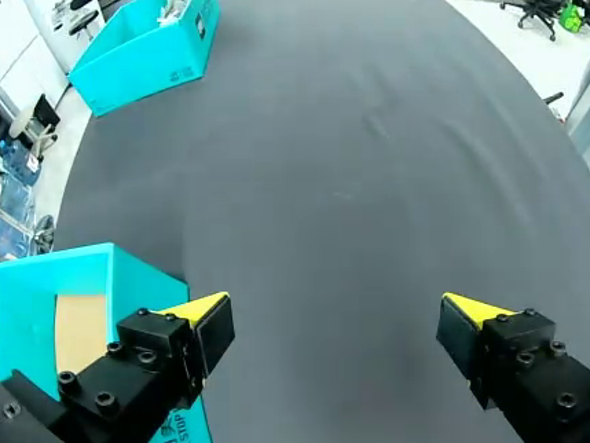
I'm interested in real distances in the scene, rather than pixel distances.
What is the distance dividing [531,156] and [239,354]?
19.35 inches

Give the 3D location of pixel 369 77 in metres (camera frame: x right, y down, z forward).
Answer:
(0.124, -0.247, 0.445)

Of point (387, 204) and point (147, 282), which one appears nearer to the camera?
point (147, 282)

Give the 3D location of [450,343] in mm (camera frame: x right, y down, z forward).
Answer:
(57, 48, 92)

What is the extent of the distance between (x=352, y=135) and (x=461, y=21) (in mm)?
505

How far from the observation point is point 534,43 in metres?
1.503

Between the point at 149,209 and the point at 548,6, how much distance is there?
3.352 m

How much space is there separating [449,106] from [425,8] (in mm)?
407

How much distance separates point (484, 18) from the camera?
169.9 centimetres

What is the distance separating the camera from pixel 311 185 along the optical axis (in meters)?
0.372

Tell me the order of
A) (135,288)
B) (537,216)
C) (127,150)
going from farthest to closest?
(127,150)
(537,216)
(135,288)

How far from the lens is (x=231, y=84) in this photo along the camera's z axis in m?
0.492

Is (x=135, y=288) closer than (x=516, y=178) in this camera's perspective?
Yes

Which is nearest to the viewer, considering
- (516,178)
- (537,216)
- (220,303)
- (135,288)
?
(220,303)

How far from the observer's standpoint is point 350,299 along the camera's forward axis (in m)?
0.305

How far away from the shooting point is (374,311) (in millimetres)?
295

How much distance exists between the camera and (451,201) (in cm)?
32.8

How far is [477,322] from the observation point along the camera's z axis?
0.075m

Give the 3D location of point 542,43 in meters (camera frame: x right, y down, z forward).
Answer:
(2.167, -1.551, 1.496)

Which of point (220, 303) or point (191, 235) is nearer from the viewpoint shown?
point (220, 303)

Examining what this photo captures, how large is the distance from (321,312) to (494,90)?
48.0cm

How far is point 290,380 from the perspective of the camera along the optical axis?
279mm

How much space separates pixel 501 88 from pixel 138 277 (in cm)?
62.3
